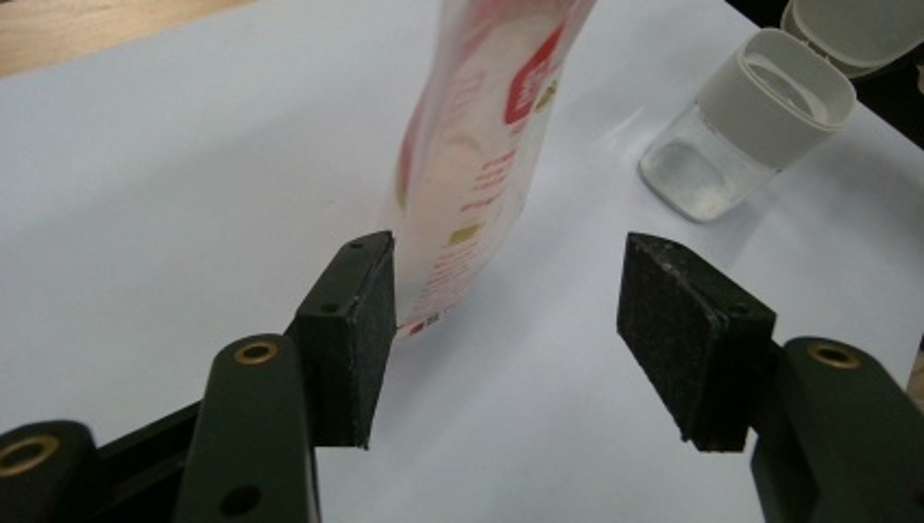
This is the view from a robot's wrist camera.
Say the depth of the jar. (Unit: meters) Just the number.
0.271
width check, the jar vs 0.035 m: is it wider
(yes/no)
yes
